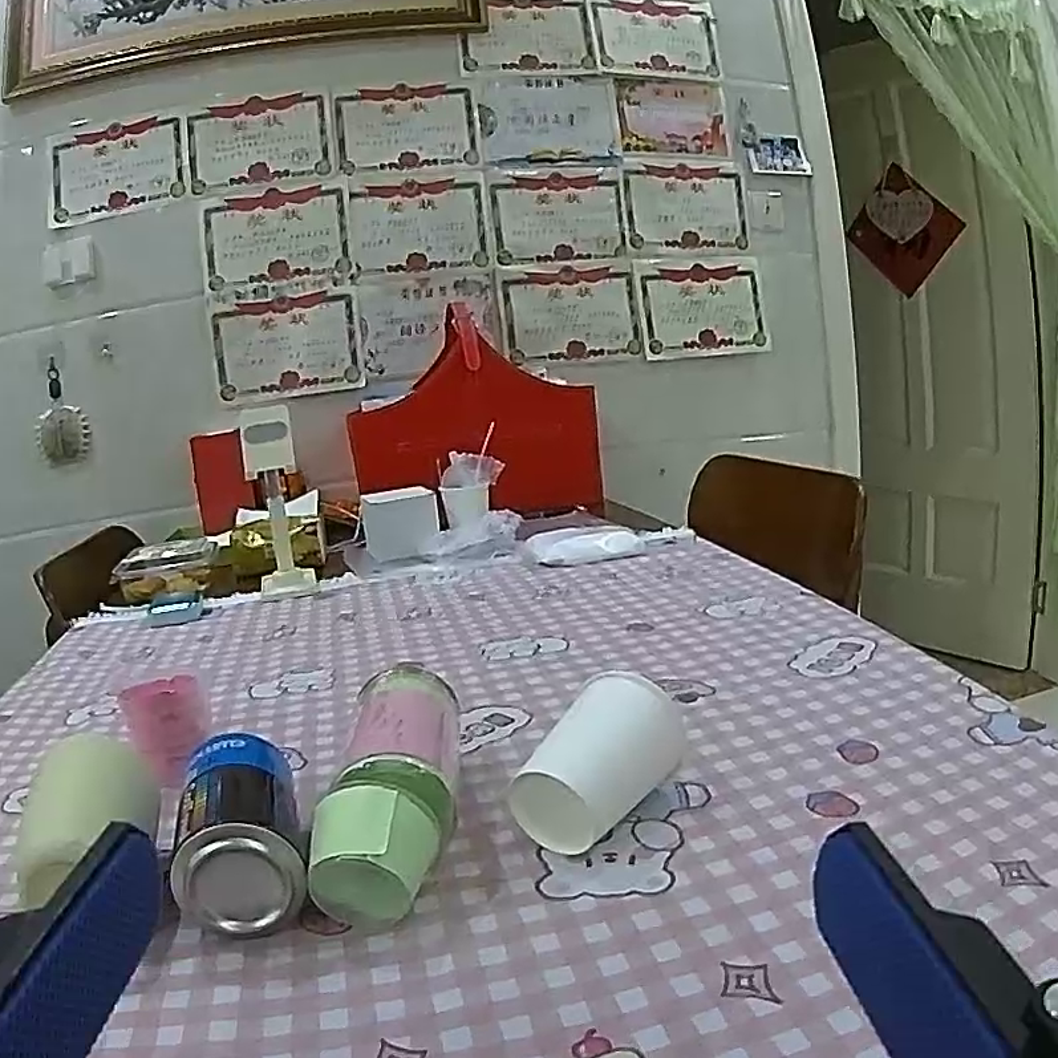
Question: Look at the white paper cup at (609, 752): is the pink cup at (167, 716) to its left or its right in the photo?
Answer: left

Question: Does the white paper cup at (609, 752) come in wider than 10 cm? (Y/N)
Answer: N

